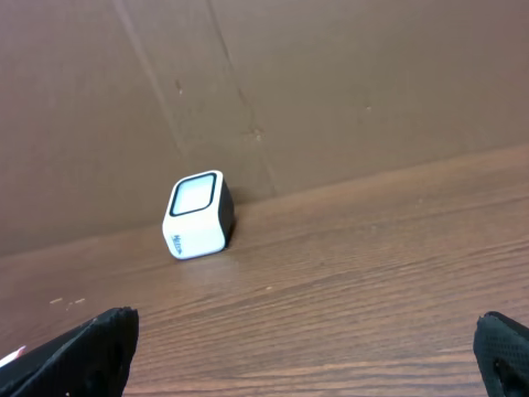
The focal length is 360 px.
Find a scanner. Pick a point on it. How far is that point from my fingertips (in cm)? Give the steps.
Where the fingertips would meet: at (305, 328), depth ≈ 9.5 cm
Scanner: at (198, 215), depth ≈ 52.6 cm
Ahead = object depth − fingertip depth = 52.6 − 9.5 = 43.1 cm
Right of the fingertips ≈ -15.8 cm
Down from the fingertips ≈ -0.8 cm
Total distance = √(ahead² + right² + down²) = √(43.1² + (-15.8)² + (-0.8)²) = 45.9 cm
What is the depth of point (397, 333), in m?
0.32
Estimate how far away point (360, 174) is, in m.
0.64
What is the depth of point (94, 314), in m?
0.48
